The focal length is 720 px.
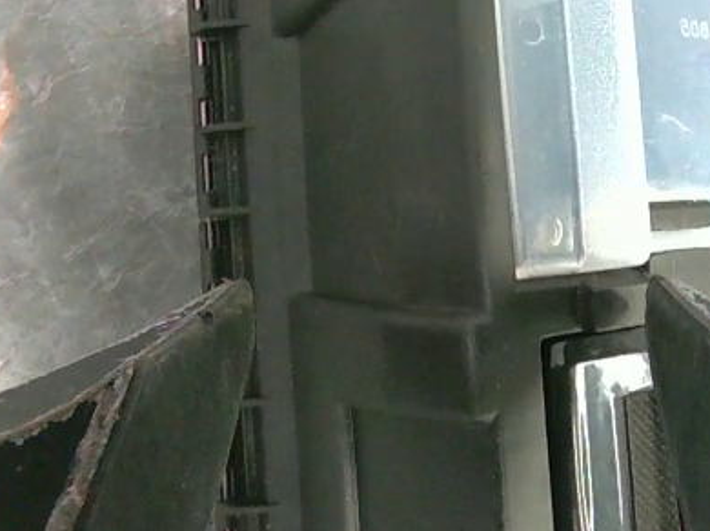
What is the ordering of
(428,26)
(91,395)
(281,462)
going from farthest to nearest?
(281,462) → (428,26) → (91,395)

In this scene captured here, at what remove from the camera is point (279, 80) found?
0.655 feet

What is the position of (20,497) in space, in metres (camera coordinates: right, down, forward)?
(-0.033, 0.023, 0.078)

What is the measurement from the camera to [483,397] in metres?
0.14

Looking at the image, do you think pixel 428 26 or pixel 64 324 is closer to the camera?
pixel 428 26

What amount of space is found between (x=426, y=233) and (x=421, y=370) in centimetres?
2.8

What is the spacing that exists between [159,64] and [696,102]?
0.23 m

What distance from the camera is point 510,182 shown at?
0.450ft

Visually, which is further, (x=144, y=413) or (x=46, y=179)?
(x=46, y=179)

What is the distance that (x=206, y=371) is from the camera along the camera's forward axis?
128mm

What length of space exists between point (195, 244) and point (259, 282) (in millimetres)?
123

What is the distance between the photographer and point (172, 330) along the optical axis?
11.7cm

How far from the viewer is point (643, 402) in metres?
0.15

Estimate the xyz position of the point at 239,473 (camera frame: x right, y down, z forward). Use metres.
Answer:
(-0.032, 0.059, 0.214)

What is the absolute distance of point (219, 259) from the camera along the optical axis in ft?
0.69

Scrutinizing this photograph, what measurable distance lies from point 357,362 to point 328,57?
76mm

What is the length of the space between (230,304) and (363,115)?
56mm

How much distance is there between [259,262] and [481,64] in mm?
95

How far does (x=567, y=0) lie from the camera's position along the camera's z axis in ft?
0.46

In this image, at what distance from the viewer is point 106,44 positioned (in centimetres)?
30.7

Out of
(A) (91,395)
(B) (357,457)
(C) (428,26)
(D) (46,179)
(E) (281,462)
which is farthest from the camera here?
(D) (46,179)

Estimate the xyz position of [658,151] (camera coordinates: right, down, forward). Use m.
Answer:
(0.068, -0.025, 0.151)

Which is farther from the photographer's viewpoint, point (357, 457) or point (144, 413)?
point (357, 457)
